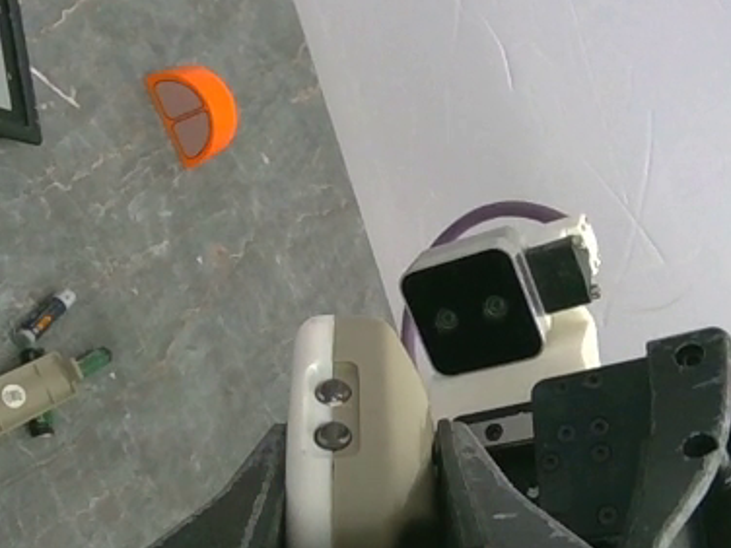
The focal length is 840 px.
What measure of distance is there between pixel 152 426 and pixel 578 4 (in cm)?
52.1

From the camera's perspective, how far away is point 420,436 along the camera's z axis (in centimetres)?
11.9

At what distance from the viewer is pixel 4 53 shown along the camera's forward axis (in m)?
0.42

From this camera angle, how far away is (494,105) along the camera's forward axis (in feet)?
2.58

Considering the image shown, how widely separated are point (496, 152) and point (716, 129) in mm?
191

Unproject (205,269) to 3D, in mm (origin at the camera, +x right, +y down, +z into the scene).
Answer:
(-106, -2, 562)

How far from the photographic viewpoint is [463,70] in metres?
0.79

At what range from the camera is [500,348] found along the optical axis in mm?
280

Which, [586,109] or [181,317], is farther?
[586,109]

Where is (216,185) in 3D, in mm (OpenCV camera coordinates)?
(-105, -62, 602)

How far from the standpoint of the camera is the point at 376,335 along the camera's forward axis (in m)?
0.13

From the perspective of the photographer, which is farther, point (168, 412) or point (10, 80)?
point (168, 412)

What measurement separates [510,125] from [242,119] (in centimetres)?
26.2

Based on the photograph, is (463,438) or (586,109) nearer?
(463,438)

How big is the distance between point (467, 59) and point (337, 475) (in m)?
0.72

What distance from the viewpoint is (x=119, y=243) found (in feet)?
1.61

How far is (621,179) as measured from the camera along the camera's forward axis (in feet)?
2.48
